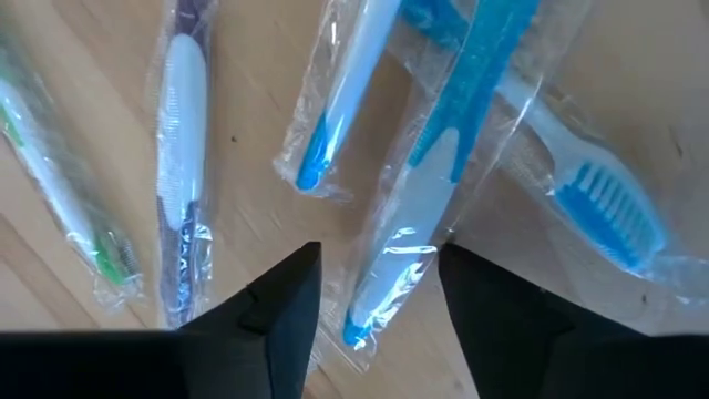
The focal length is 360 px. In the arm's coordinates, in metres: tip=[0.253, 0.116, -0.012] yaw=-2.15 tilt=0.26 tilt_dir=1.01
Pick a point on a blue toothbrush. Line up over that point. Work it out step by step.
Blue toothbrush: at (427, 211)
Going straight down, the gripper lands at: (387, 259)
Gap right in the image ~ 0.010 m
Gap up in the image ~ 0.020 m
Image right, in the arm's axes = (cos(yaw), sin(yaw)) = (cos(-2.15), sin(-2.15)) = (-0.547, -0.837)
Image up, in the arm's axes = (-sin(yaw), cos(yaw)) = (0.837, -0.547)
Move = gap right * image right + gap up * image up = 0.010 * (-0.547, -0.837) + 0.020 * (0.837, -0.547) = (0.011, -0.019) m
Goal = tip + move = (0.253, 0.116) + (0.011, -0.019) = (0.264, 0.097) m
Length of the move = sqrt(0.011**2 + (-0.019)**2) = 0.022 m
Lined up already (within 0.02 m)? 0.022 >= 0.02, so no
